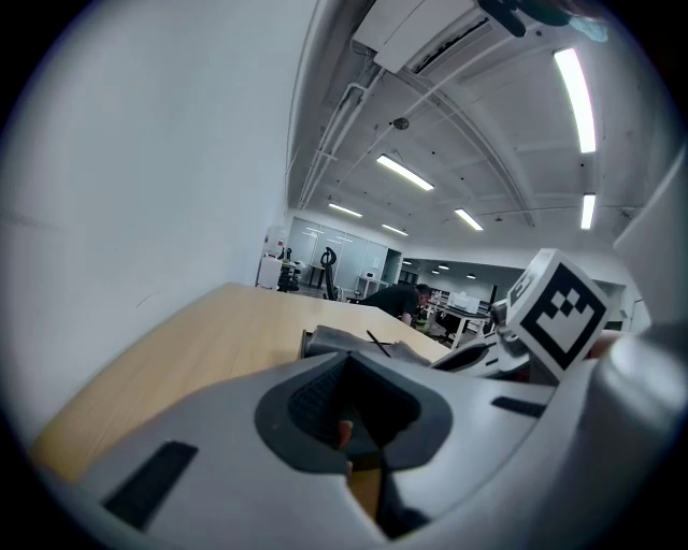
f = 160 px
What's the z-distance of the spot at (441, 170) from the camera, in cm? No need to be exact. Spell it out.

Two hundred eighty-five centimetres

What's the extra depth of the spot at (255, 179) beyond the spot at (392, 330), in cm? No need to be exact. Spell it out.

Eighteen centimetres

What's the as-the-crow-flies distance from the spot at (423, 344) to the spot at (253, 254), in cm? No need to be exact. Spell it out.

One hundred sixty-seven centimetres

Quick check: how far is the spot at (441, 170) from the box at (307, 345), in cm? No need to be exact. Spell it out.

Four hundred twelve centimetres

